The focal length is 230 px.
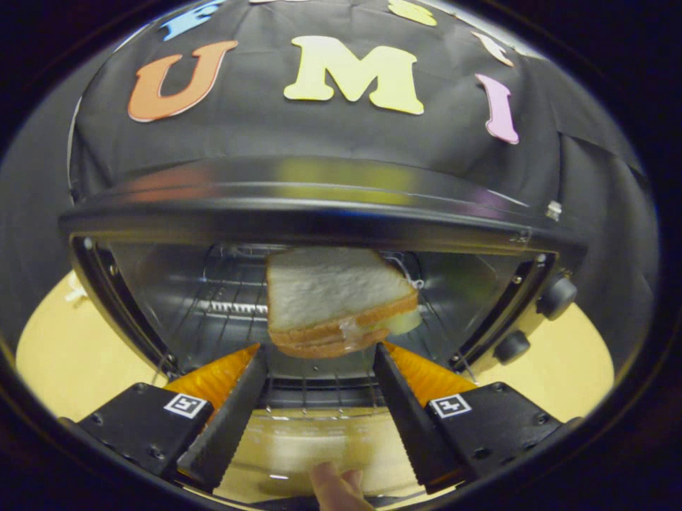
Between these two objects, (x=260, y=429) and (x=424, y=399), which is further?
(x=260, y=429)

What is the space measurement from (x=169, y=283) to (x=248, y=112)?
44.1 centimetres

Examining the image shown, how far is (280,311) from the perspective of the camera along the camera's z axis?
137 mm

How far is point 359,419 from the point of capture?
0.442ft

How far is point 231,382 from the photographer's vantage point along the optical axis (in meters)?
0.090

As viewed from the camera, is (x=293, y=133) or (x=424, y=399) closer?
(x=424, y=399)

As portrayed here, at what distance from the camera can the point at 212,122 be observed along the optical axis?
0.358m

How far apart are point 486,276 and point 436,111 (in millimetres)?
538

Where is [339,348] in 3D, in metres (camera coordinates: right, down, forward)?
(0.000, 0.063, 0.128)

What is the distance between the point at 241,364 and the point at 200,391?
3.7 cm

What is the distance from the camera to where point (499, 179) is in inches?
20.94

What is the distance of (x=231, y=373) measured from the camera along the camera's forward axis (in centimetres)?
9.9

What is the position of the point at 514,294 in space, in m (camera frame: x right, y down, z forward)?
(0.109, 0.026, 0.114)

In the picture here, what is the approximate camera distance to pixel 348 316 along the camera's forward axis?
130 millimetres

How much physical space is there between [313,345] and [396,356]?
0.050 metres

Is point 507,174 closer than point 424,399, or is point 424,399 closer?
point 424,399

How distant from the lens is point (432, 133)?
453mm
